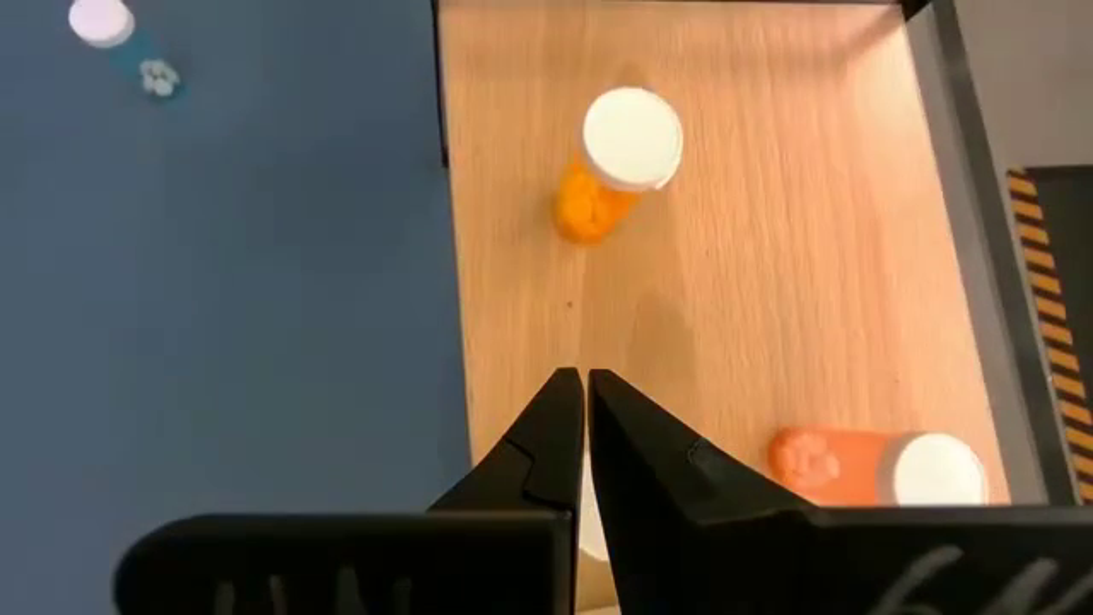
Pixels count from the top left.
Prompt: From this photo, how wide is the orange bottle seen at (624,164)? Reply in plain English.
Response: The estimated width of the orange bottle seen at (624,164) is 2.2 centimetres.

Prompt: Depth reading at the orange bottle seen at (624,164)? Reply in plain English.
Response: Judging by eye, the orange bottle seen at (624,164) is 13.8 centimetres from the camera.

